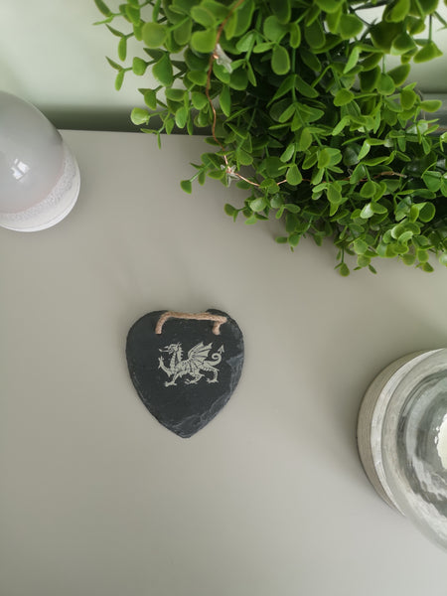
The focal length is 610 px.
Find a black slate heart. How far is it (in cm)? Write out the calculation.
Location: (185, 366)
Edge pixels: (180, 436), (189, 314)
Span in pixels = √((189 − 180)² + (436 − 314)²) = 122 px
Physical span ≈ 10.0 cm
Depth = focal length × physical span / span in pixels = 610 × 10.0 / 122 = 50.0 cm
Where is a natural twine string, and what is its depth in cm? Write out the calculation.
Location: (194, 317)
Edge pixels: (158, 320), (226, 320)
Span in pixels = 226 − 158 = 68 px
Physical span ≈ 5.6 cm
Depth = focal length × physical span / span in pixels = 610 × 5.6 / 68 = 50.2 cm
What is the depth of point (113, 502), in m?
0.480
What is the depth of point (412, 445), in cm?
44.9
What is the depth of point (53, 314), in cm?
51.5
